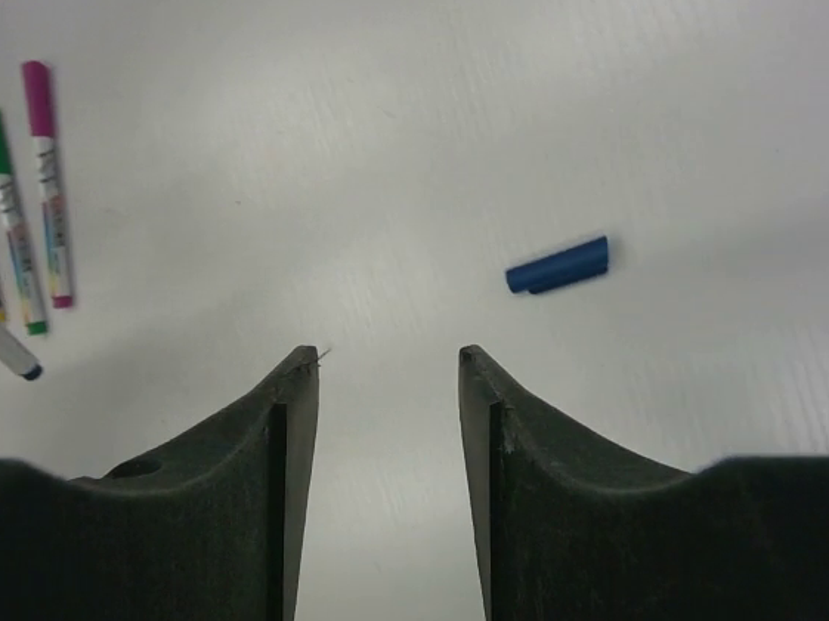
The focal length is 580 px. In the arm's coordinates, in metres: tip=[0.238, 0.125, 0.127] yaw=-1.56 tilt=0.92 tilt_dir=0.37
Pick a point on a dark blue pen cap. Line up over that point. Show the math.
Dark blue pen cap: at (584, 260)
Going straight down, the gripper lands at: (497, 322)
Offset right in the picture ≈ 0.036 m
Offset up in the picture ≈ 0.026 m
Picture right, in the arm's axes = (cos(yaw), sin(yaw)) = (cos(-1.56), sin(-1.56)) = (0.011, -1.000)
Picture up, in the arm's axes = (-sin(yaw), cos(yaw)) = (1.000, 0.011)
Move = offset right × picture right + offset up × picture up = 0.036 × (0.011, -1.000) + 0.026 × (1.000, 0.011) = (0.026, -0.036) m
New position = tip + move = (0.238, 0.125) + (0.026, -0.036) = (0.264, 0.089) m
Length of the move = √(0.026² + (-0.036)²) = 0.044 m
Already lined up (within 0.02 m)? 0.044 ≥ 0.02, so no
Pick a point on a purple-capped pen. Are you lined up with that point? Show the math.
Purple-capped pen: at (36, 74)
Going straight down, the gripper lands at: (497, 322)
Offset right in the picture ≈ -0.259 m
Offset up in the picture ≈ 0.135 m
Picture right, in the arm's axes = (cos(yaw), sin(yaw)) = (cos(-1.56), sin(-1.56)) = (0.011, -1.000)
Picture up, in the arm's axes = (-sin(yaw), cos(yaw)) = (1.000, 0.011)
Move = offset right × picture right + offset up × picture up = -0.259 × (0.011, -1.000) + 0.135 × (1.000, 0.011) = (0.132, 0.260) m
New position = tip + move = (0.238, 0.125) + (0.132, 0.260) = (0.370, 0.385) m
Length of the move = √(0.132² + 0.260²) = 0.292 m
Lined up (within 0.02 m)? 0.292 ≥ 0.02, so no
